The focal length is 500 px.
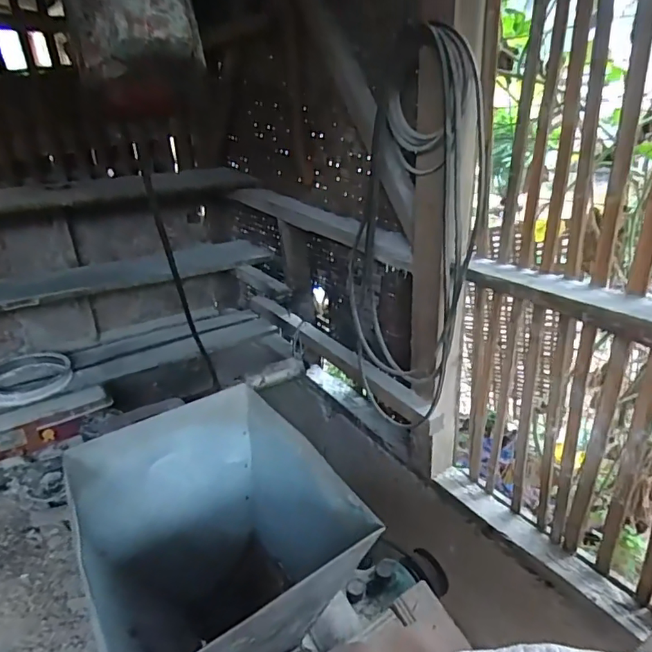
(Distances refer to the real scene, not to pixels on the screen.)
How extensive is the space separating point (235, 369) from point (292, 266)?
1.971ft

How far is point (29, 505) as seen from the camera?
1.800 m

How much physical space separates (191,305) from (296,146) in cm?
100.8

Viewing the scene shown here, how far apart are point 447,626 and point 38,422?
1560 mm

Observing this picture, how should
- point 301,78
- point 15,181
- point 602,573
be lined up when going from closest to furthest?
point 602,573
point 301,78
point 15,181

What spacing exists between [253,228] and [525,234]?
1.183m

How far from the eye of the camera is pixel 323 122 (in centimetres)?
134.5

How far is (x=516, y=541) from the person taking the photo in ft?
3.876

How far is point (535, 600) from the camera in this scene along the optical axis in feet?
3.661

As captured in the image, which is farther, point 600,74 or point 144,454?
point 600,74

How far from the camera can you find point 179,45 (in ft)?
1.890

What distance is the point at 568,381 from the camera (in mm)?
1004

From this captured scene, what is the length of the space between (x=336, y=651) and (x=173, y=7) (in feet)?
2.386

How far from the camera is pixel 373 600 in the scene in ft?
2.287

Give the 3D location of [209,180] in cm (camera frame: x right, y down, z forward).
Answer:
(-43.9, -54.7, 187.6)

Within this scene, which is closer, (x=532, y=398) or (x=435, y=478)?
(x=532, y=398)

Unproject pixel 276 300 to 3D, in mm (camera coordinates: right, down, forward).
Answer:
(-164, -85, 1668)

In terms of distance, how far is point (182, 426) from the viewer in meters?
0.586

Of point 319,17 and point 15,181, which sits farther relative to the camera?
point 15,181

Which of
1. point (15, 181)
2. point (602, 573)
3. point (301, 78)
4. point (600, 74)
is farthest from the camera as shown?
point (15, 181)

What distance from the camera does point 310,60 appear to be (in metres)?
1.252

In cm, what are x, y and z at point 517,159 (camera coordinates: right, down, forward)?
(36.1, -31.5, 94.2)

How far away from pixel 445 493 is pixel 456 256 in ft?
2.287
